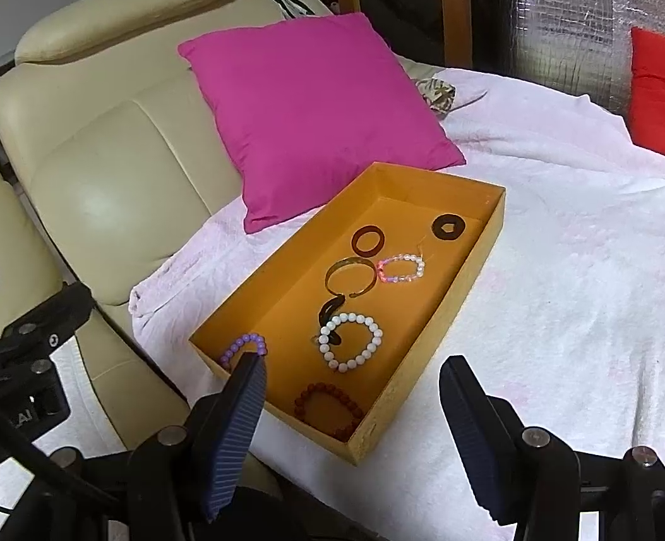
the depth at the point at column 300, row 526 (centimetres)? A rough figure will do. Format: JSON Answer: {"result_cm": 27}
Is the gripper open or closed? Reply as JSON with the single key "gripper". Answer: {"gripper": "open"}
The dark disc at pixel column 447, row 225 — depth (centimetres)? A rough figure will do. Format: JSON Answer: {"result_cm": 50}
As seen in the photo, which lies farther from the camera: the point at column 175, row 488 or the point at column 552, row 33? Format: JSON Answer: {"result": "point at column 552, row 33"}
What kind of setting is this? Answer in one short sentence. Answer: It is an indoor seating area with a cream padded sofa partly covered by a pale cloth.
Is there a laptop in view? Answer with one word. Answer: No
